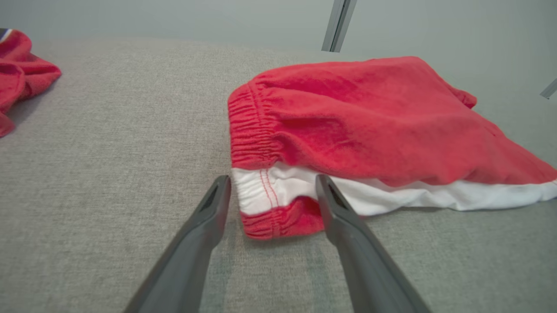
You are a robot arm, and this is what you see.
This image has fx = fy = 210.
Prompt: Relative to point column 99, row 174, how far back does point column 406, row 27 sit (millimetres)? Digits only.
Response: 506

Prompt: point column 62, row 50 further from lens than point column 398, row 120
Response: Yes

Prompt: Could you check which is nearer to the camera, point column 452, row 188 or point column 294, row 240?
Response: point column 294, row 240

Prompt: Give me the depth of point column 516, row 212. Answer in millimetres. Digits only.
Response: 165

